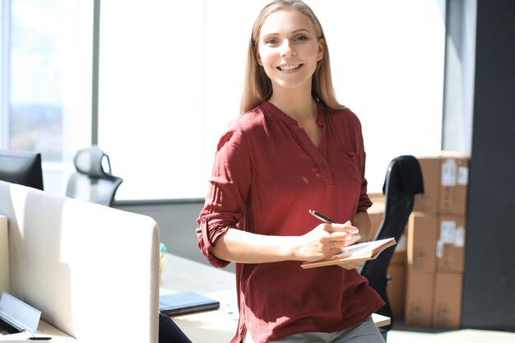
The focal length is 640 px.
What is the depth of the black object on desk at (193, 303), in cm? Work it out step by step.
Endpoints: (159, 309), (218, 301)
Physical size: about 19.8 cm
Size in pixels = sqrt((218 - 159)^2 + (309 - 301)^2) = 60 px
Depth = focal length * physical size / size in pixels = 640 * 19.8 / 60 = 211.2 cm
